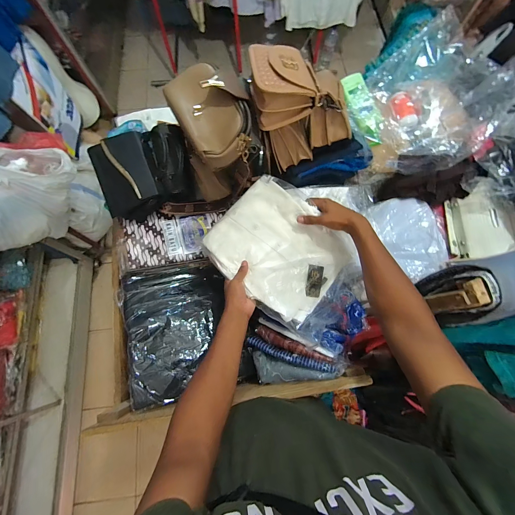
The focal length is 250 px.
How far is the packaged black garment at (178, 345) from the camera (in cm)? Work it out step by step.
Edge pixels: (173, 267), (172, 403)
True span ≈ 34.7 cm
Span in the image = √((173 − 172)² + (403 − 267)²) = 136 px
Depth = focal length × true span ÷ span in the image = 250 × 34.7 ÷ 136 = 63.8 cm
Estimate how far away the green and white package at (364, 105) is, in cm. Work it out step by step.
Edge pixels: (352, 74), (373, 146)
True span ≈ 21.2 cm
Span in the image = √((373 − 352)² + (146 − 74)²) = 75 px
Depth = focal length × true span ÷ span in the image = 250 × 21.2 ÷ 75 = 70.7 cm
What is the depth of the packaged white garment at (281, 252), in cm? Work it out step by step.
Edge pixels: (232, 206), (325, 295)
True span ≈ 31.5 cm
Span in the image = √((325 − 232)² + (295 − 206)²) = 129 px
Depth = focal length × true span ÷ span in the image = 250 × 31.5 ÷ 129 = 61.0 cm
